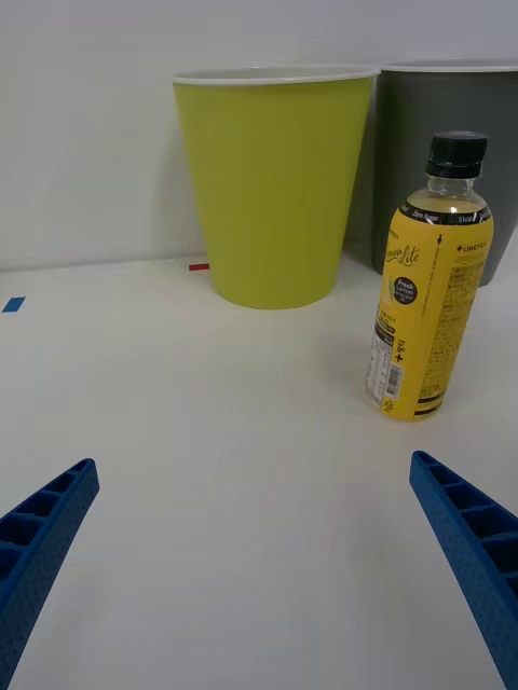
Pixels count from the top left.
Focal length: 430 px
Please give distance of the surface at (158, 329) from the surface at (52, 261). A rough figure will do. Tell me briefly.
Approximately 24 centimetres.
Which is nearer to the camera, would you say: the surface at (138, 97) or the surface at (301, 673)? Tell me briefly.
The surface at (301, 673) is the nearer one.
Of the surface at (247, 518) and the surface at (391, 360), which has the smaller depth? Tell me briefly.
Pretty sure it's the surface at (247, 518).
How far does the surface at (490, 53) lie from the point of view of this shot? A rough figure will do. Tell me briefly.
52 centimetres or so.
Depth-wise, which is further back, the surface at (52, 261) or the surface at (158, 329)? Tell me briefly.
The surface at (52, 261) is the more distant one.
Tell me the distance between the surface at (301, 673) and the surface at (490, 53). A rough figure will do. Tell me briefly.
They're about 66 centimetres apart.
